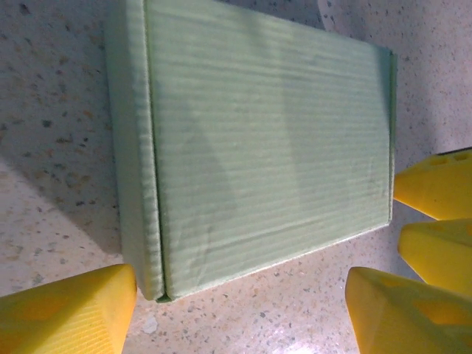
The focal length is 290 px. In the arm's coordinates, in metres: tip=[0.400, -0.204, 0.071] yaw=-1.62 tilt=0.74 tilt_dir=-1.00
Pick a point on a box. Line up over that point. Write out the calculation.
Box: pixel (265, 147)
Going straight down, the gripper lands at: (213, 266)
Offset right in the picture ≈ 0.024 m
Offset up in the picture ≈ 0.044 m
Picture right, in the arm's axes = (cos(yaw), sin(yaw)) = (cos(-1.62), sin(-1.62)) = (-0.049, -0.999)
Picture up, in the arm's axes = (-sin(yaw), cos(yaw)) = (0.999, -0.049)
Move = offset right × picture right + offset up × picture up = 0.024 × (-0.049, -0.999) + 0.044 × (0.999, -0.049) = (0.043, -0.026) m
Target = tip + move = (0.400, -0.204) + (0.043, -0.026) = (0.443, -0.230) m
Distance to move = √(0.043² + (-0.026)²) = 0.050 m
Lined up before moving (within 0.02 m)? 0.050 ≥ 0.02, so no
